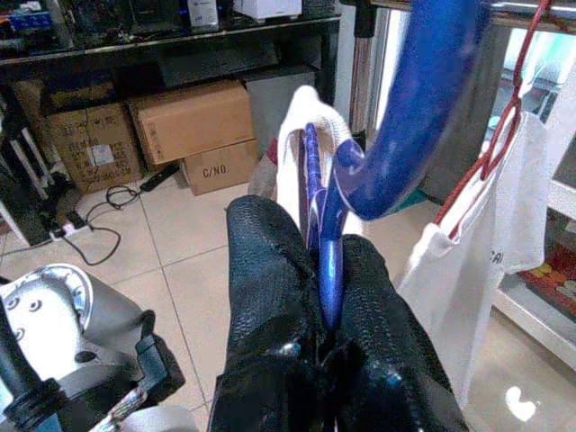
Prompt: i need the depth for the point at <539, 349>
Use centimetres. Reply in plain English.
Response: From the lens, the point at <539, 349> is about 93 centimetres away.

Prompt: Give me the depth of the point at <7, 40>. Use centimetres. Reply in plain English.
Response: Relative to the camera, the point at <7, 40> sits at a depth of 101 centimetres.

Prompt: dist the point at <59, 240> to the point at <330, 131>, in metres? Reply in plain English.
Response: The direct distance between the point at <59, 240> and the point at <330, 131> works out to 1.50 metres.

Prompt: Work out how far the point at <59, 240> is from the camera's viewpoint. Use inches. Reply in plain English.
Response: The point at <59, 240> lies at roughly 53 inches from the camera.

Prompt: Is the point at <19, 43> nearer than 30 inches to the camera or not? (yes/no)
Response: no

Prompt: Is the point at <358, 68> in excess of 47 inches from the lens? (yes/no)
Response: no

